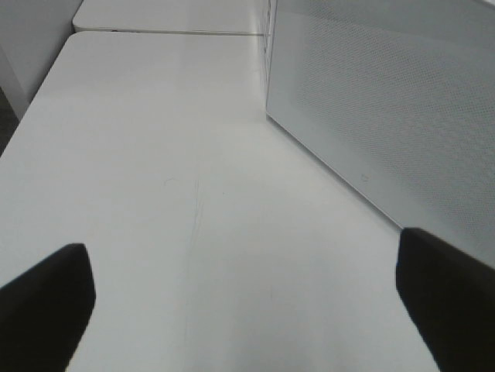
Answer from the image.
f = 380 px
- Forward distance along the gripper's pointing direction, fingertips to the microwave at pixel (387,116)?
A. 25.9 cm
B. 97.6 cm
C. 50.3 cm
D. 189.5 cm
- A. 25.9 cm
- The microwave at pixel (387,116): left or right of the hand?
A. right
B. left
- A. right
